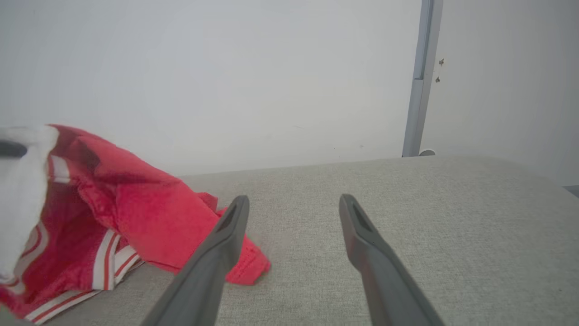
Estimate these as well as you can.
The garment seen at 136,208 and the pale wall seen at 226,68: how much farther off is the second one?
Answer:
About 0.271 m.
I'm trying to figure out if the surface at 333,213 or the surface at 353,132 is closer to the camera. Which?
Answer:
The surface at 333,213.
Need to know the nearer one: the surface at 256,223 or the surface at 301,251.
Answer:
The surface at 301,251.
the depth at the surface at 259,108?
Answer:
About 0.513 m.
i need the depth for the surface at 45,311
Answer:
About 0.197 m.
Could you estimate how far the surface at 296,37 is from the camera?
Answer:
About 0.443 m.
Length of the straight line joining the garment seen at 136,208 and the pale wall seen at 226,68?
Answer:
About 0.364 m.
